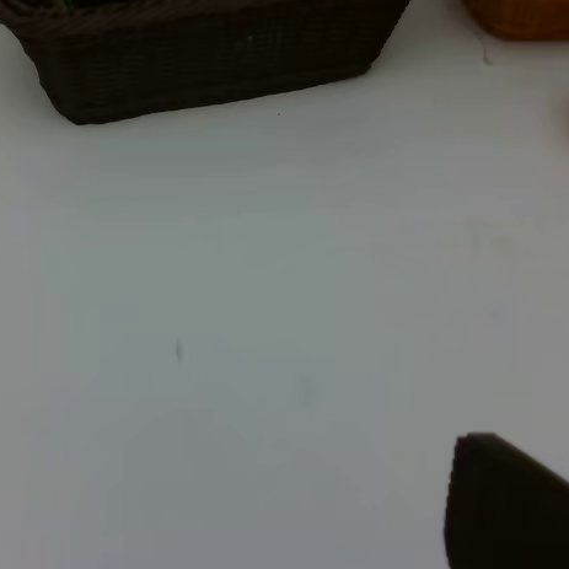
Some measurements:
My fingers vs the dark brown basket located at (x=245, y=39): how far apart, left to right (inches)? Maybe 1.5 in right.
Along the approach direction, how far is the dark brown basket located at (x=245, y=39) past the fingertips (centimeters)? Something like 40.8 cm.
